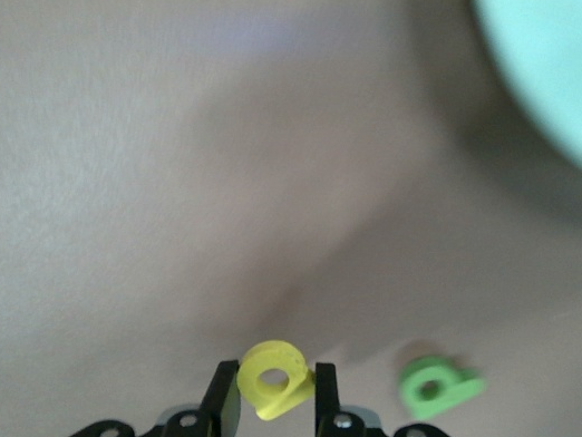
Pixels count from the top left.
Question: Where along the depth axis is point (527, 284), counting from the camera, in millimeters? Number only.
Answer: 168

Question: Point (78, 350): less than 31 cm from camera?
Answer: Yes.

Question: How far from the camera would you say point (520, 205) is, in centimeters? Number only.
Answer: 16.1

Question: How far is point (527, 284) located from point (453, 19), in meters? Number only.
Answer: 0.105

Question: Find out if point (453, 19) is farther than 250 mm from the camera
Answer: No.

